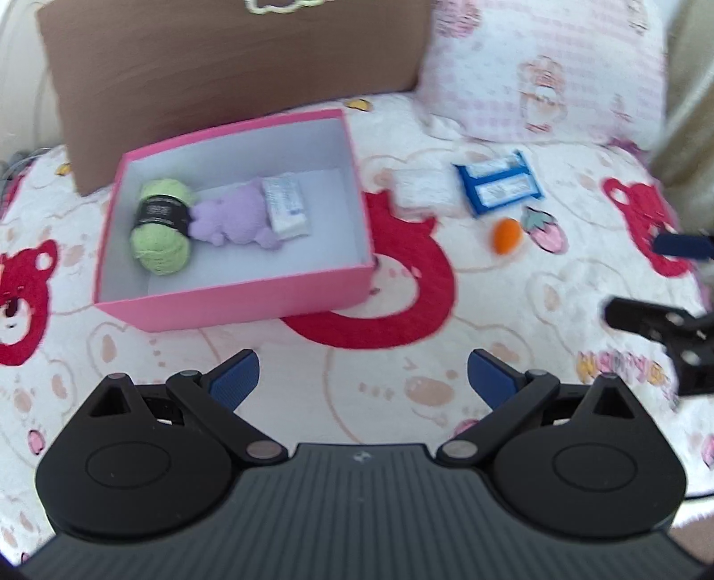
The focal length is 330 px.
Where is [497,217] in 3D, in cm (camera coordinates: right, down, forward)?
(19.5, -8.1, 43.8)

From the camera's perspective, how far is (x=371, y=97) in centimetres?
50.4

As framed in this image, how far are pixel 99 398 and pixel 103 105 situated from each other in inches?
19.35

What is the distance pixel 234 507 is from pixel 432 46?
22.56 inches

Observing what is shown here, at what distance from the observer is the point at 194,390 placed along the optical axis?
0.266 ft

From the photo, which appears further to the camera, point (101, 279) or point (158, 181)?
point (158, 181)

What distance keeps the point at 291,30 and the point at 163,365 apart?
0.47 meters

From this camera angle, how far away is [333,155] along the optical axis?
42.3cm

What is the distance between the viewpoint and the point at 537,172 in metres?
0.47

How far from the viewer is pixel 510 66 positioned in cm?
41.0

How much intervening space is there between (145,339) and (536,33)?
0.73 metres

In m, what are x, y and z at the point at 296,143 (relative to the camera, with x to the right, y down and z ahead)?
(-0.080, -0.166, 0.391)

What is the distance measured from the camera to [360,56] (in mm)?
425

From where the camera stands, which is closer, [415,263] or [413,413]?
[413,413]

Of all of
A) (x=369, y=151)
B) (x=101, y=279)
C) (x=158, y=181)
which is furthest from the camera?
(x=369, y=151)

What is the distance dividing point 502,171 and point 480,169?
3.6 cm

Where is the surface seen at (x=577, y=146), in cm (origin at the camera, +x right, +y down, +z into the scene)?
(41.2, -24.5, 49.6)

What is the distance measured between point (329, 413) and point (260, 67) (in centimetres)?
46.0

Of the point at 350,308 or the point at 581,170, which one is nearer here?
the point at 350,308

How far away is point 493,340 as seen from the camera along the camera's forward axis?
1.199 feet

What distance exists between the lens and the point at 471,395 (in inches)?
13.33

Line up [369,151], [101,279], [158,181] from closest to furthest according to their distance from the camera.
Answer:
[101,279], [158,181], [369,151]

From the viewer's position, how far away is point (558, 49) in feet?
1.28
